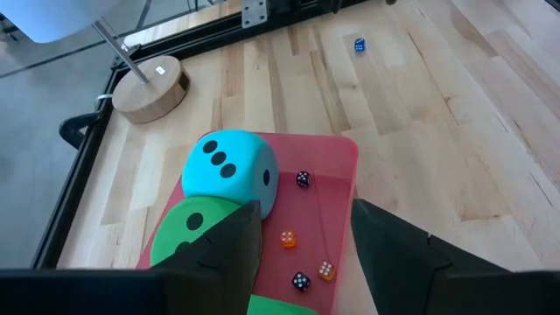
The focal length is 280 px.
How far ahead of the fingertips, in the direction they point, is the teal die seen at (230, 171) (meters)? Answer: Close to 0.157 meters.
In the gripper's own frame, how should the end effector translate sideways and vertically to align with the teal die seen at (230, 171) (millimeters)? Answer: To line the gripper up with the teal die seen at (230, 171) in its own frame, it should move 61 millimeters to the left and 49 millimeters down.
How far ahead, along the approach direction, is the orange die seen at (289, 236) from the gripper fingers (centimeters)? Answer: 15.7 centimeters in the pointing direction.
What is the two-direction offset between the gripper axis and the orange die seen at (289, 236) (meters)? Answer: You'd move 0.003 meters to the left and 0.123 meters down.
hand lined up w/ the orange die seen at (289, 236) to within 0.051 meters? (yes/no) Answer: No
